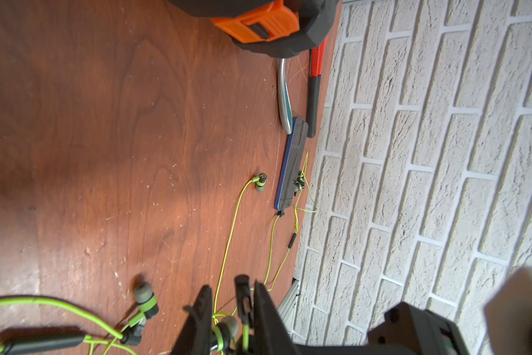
Operator: Quick check: fingertips to the earbud at pixel column 259, row 182, along the approach axis, how far? Reply in plain English.
Robot: Projected onto the approach axis, the distance from the fingertips to the earbud at pixel column 259, row 182 comes to 17.3cm.
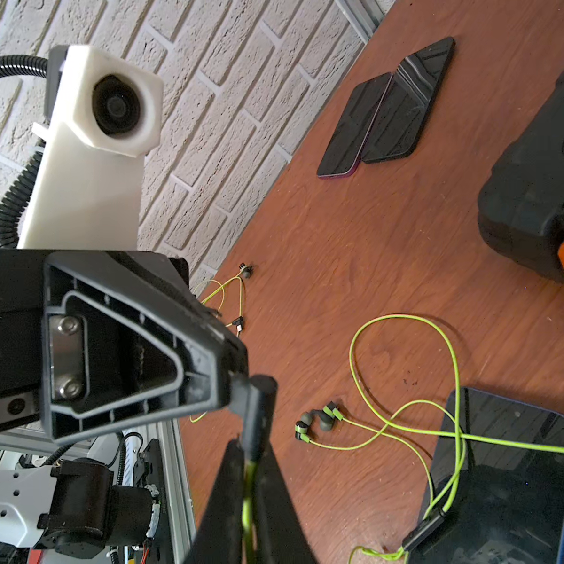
Operator: Quick check: fingertips to the black phone at pixel column 351, row 132, along the approach axis, how far? Reply in plain English.
Robot: Projected onto the approach axis, the distance from the fingertips to the black phone at pixel column 351, row 132 comes to 41.0cm.
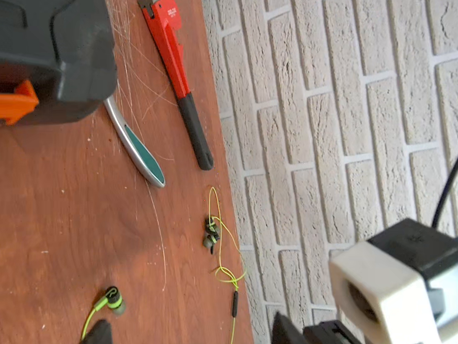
Operator: Quick check: fingertips to the red pipe wrench, along the approach axis, how far? Reply in plain English.
Robot: Projected onto the approach axis, the distance from the fingertips to the red pipe wrench comes to 30.4cm.
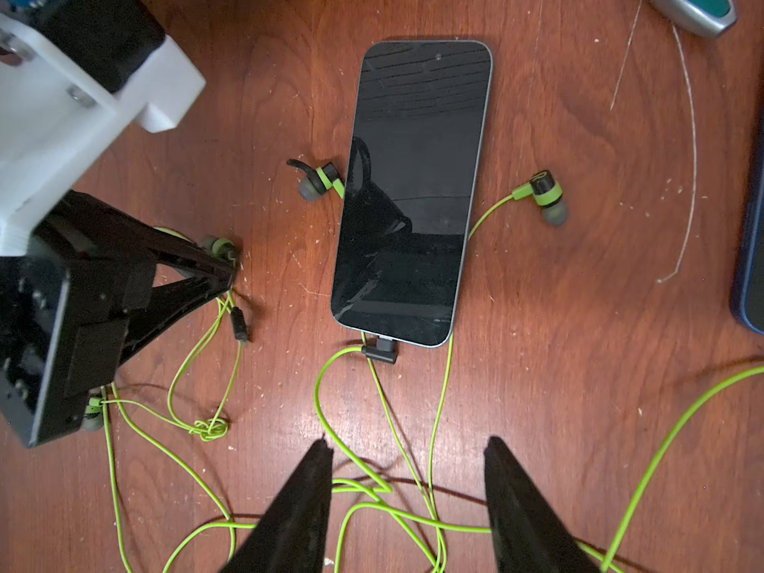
Operator: Quick check: fingertips to the black phone at pixel column 424, row 80, along the approach axis, how far? Reply in plain English.
Robot: Projected onto the approach axis, the distance from the fingertips to the black phone at pixel column 424, row 80 comes to 13.4cm.
